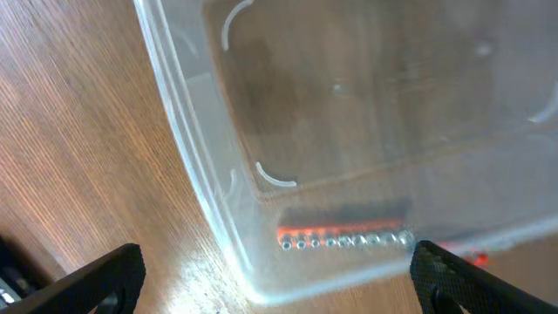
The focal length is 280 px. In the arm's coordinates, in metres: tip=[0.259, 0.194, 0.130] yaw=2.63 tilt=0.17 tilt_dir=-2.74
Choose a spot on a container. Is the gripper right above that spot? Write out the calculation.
Container: pixel (363, 109)
Spot straight below the gripper: (260, 143)
Gap right in the picture ≈ 0.083 m
Gap up in the picture ≈ 0.027 m
Picture right, in the arm's axes = (cos(yaw), sin(yaw)) = (cos(2.63), sin(2.63)) = (-0.872, 0.490)
Picture up, in the arm's axes = (-sin(yaw), cos(yaw)) = (-0.490, -0.872)
Move = gap right × picture right + gap up × picture up = 0.083 × (-0.872, 0.490) + 0.027 × (-0.490, -0.872) = (-0.086, 0.017) m
New position = tip + move = (0.259, 0.194) + (-0.086, 0.017) = (0.173, 0.211) m
Distance to move = √((-0.086)² + 0.017²) = 0.088 m
Lined up (within 0.02 m)? 0.088 ≥ 0.02, so no
